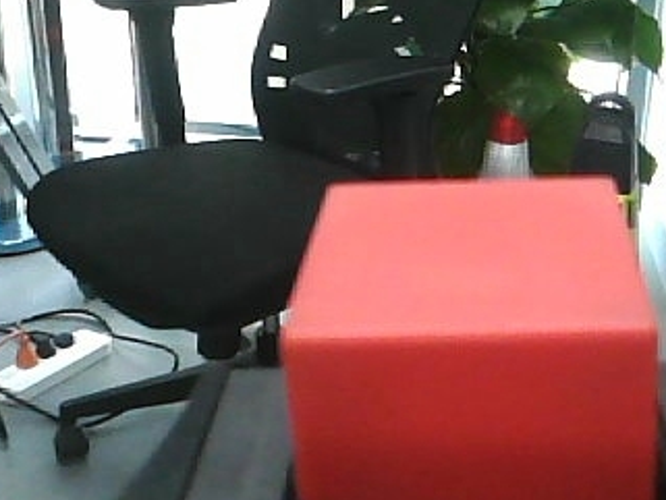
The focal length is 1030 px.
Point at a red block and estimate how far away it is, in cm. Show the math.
Pixel: (469, 335)
Endpoints: (292, 402), (657, 396)
Apparent size = sqrt((657 - 292)**2 + (402 - 396)**2) = 365 px
Real size ~ 3.2 cm
Distance = focal length * real size / apparent size = 1030 * 3.2 / 365 = 9.0 cm
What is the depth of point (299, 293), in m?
0.089
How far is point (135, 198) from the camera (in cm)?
150.5
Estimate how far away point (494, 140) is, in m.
1.887
